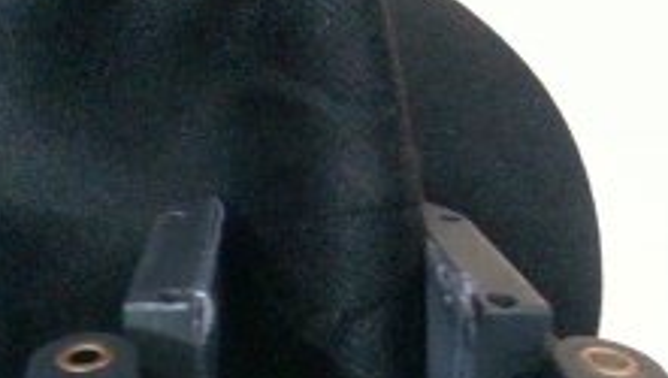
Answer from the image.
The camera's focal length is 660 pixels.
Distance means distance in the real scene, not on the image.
<question>How far is the spot at <340, 309> away from the spot at <642, 101>?</question>
<answer>4.4 inches</answer>
<question>whats closer to the camera the spot at <149, 55> or the spot at <397, 255></question>
<answer>The spot at <397, 255></answer>
<question>What depth would a depth sensor at the camera report for the spot at <294, 261>?</question>
<answer>3.7 inches</answer>
